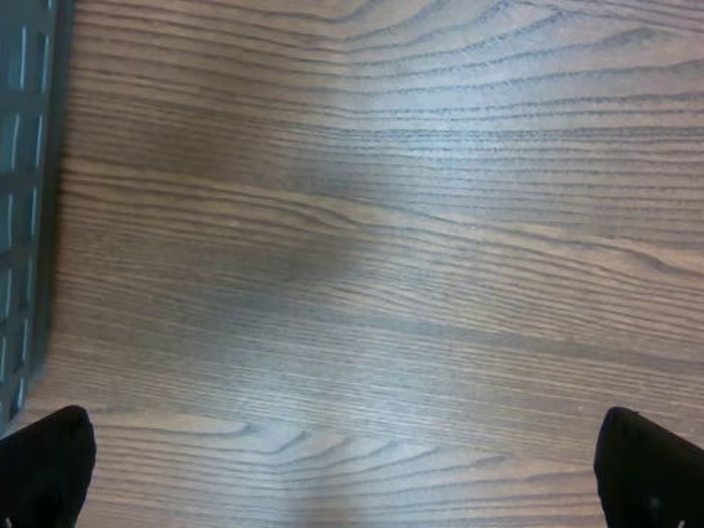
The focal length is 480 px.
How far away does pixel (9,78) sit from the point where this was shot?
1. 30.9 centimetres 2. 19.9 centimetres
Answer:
2.
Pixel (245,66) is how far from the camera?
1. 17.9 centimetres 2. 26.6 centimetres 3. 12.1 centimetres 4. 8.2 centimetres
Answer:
2.
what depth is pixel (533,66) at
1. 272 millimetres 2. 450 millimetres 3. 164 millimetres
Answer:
1.
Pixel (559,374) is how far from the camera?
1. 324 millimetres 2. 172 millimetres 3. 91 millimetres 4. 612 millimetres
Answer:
1.
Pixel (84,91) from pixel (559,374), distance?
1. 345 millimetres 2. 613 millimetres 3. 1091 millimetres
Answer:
1.
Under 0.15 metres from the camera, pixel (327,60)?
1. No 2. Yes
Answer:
1.
